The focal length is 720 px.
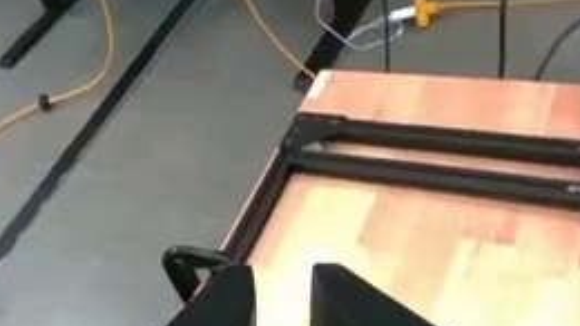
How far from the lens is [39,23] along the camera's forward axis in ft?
11.012

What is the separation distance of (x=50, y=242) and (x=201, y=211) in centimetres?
50.9

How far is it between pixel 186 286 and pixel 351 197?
0.198m

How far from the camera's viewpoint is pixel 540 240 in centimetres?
69.0

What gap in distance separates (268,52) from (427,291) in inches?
85.27

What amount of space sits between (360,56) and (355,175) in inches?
74.38

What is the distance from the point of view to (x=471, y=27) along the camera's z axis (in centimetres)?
259.1

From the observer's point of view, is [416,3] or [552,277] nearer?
[552,277]

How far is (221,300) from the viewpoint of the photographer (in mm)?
90

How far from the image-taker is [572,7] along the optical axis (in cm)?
245.0

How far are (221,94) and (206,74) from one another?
0.169m

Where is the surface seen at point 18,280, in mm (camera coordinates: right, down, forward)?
(-842, 364, 2152)

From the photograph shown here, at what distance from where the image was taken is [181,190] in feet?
7.524

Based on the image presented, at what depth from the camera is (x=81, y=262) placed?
2140mm

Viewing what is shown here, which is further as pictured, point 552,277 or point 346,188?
point 346,188

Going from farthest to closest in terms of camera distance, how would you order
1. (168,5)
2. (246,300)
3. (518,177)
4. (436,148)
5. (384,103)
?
(168,5) → (384,103) → (436,148) → (518,177) → (246,300)

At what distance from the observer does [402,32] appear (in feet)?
8.751

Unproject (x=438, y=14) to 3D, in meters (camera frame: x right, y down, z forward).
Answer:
(0.524, -0.534, 2.697)

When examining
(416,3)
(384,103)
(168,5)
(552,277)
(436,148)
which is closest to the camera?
(552,277)

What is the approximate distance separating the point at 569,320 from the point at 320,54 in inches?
83.19

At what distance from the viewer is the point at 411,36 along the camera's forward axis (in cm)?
263.3

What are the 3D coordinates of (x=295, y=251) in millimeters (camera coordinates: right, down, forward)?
(4, 90, 746)

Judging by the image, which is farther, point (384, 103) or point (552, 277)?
point (384, 103)
